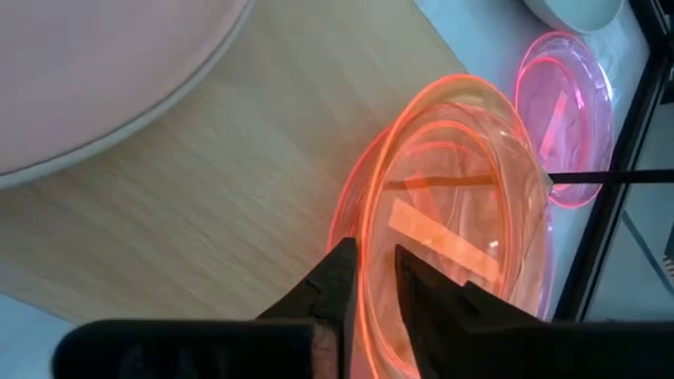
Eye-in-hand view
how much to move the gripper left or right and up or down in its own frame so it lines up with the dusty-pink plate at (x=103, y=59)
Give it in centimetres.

left: 8.4; up: 5.8

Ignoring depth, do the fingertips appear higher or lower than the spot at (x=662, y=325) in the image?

higher

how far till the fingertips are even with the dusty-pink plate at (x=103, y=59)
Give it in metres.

0.019

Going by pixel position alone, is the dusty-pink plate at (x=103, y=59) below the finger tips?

no

